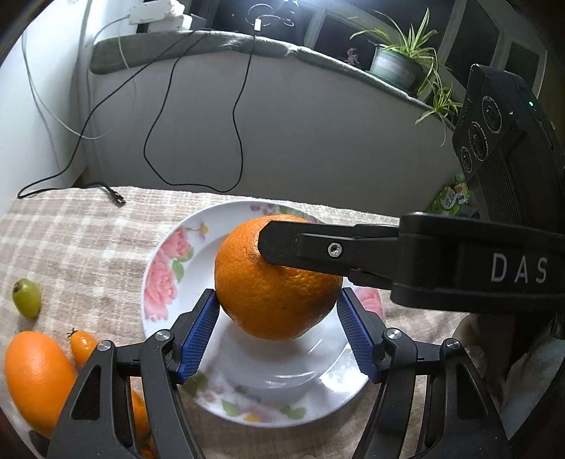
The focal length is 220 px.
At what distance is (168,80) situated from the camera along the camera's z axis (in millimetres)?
309

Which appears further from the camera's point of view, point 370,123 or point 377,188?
point 377,188

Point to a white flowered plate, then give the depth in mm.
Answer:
(169, 268), 140 mm

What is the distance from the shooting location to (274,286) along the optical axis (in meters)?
0.094

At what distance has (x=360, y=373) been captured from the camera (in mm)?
119

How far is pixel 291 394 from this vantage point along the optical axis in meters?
0.109

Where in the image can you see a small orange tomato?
[82, 344]

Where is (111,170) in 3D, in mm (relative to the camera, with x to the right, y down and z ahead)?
(-432, -167, 418)

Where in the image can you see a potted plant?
(399,59)

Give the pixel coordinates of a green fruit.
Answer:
(26, 298)

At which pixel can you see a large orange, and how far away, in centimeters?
(275, 282), 9.5 centimeters

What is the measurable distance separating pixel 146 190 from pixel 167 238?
118 millimetres

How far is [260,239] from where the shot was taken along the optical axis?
97mm

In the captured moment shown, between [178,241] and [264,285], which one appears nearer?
[264,285]

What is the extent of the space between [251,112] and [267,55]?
0.441ft

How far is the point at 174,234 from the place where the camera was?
152 mm

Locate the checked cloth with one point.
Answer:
(88, 240)

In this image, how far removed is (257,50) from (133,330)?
1.520 feet

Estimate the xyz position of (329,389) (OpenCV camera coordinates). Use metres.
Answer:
(0.033, 0.099, 0.111)

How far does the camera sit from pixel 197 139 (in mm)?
431

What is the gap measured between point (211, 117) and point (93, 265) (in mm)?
380

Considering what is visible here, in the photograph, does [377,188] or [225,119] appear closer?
[225,119]

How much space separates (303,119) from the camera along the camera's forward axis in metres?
0.443
